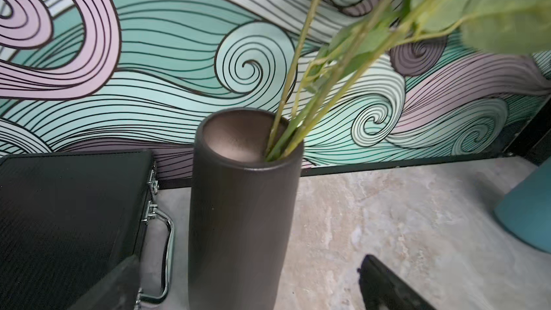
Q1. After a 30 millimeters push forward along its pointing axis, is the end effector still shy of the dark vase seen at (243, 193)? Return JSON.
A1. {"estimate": true}

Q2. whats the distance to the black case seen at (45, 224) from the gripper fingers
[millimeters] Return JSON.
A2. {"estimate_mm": 282}

